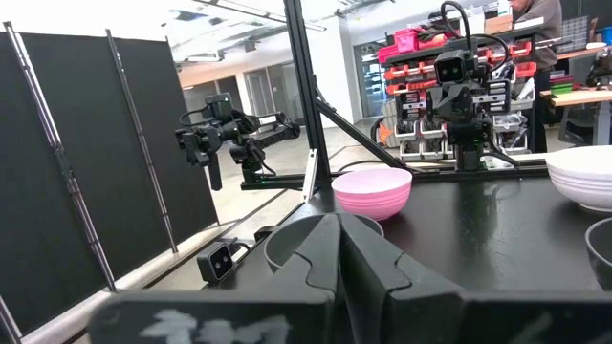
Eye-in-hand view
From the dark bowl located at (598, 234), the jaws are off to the left as seen in the photo.
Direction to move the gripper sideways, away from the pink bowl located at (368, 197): left.
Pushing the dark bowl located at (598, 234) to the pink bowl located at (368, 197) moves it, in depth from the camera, farther
